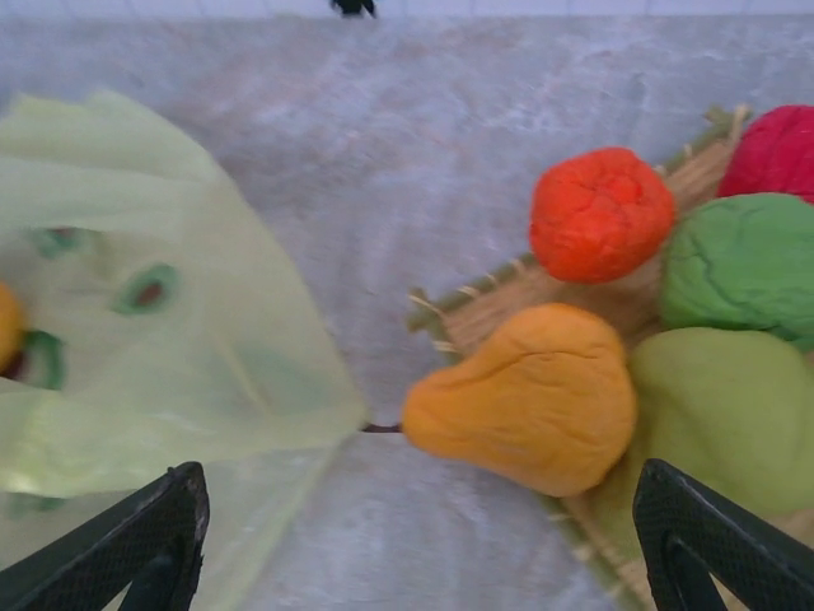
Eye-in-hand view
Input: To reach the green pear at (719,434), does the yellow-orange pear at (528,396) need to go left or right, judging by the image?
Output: Right
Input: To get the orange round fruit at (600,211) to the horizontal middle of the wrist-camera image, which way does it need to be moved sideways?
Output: Left
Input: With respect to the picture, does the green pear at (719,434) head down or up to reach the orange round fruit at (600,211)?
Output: Up
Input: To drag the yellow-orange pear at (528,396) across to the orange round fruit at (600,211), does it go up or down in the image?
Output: Up
